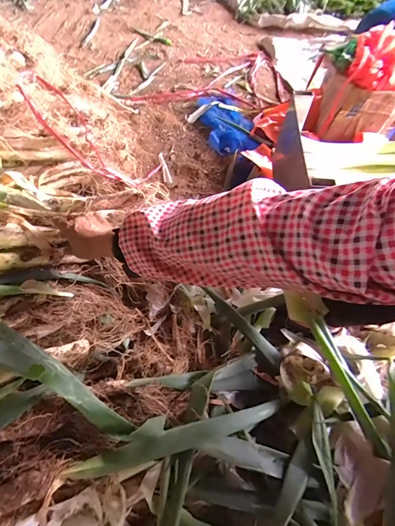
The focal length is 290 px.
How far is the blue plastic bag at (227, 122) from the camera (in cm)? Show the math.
Edges: (212, 96), (229, 155)
Physical span ≈ 23.2 cm
Span in the image = √((229 − 212)² + (155 − 96)²) = 61 px
Distance from the camera = focal length × physical span / span in the image = 290 × 23.2 / 61 = 110.3 cm
